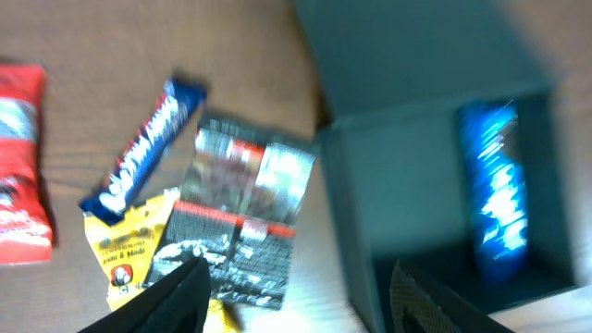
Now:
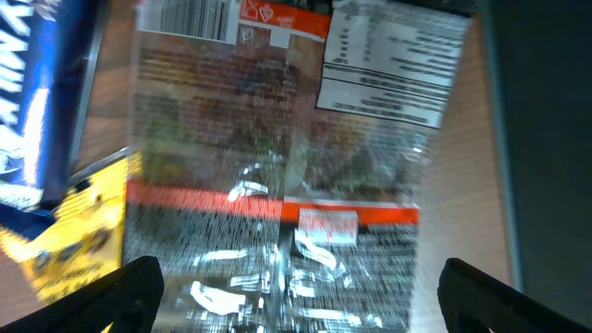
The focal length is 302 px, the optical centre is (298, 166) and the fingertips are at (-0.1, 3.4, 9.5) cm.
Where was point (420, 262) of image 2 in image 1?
[294, 253]
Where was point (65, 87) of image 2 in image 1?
[152, 164]
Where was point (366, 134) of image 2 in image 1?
[274, 196]
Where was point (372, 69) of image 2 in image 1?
[278, 171]
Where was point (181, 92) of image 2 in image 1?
[205, 170]
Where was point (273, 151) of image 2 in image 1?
[236, 196]
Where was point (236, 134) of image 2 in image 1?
[222, 189]
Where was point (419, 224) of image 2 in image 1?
[295, 235]
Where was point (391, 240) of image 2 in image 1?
[282, 239]
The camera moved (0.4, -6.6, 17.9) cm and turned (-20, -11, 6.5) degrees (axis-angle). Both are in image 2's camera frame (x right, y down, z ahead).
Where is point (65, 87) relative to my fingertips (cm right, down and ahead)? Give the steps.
Match in image 1: (152, 164)
Lens distortion: small
Corrected for the turn = (152, 164) rotated by (20, 11, -6.5) degrees = (207, 72)
Parallax in x = 207 - 65 = 142 px
Pixels from centre = 207 - 298 = -91 px
Depth = (focal length * move right - pixels from centre * move ahead) / parallax = (302 * 0.4 - (-91) * 17.9) / 142 = (120.8 - (-1628.9)) / 142 = 1749.7 / 142 = 12.3 cm
Right of the camera ~ -9.7 cm
Down from the camera ~ -3.3 cm
Offset = (right, down, depth) - fingertips = (-9.7, -3.3, 12.3) - (-0.1, 3.4, 9.5) = (-9.6, -6.7, 2.8) cm
Between the fingers? no
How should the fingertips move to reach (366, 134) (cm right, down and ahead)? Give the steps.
Match in image 1: (274, 196)
Lens distortion: small
Corrected for the turn = (274, 196) rotated by (20, 11, -6.5) degrees = (330, 88)
Parallax in y = 88 - 134 = -46 px
Pixels from centre = 88 - 166 = -78 px
Depth = (focal length * move down - pixels from centre * move ahead) / parallax = (302 * (-6.6) - (-78) * 17.9) / (-46) = (-1993.2 - (-1396.2)) / (-46) = -597 / (-46) = 13.0 cm
Right of the camera = (x - centre x) * depth / focal length = (366 - 298) * 13.0 / 302 = 2.9 cm
Down from the camera = (y - centre y) * depth / focal length = (134 - 166) * 13.0 / 302 = -1.4 cm
Offset = (right, down, depth) - fingertips = (2.9, -1.4, 13.0) - (-0.1, 3.4, 9.5) = (3.0, -4.8, 3.5) cm
Between the fingers? no
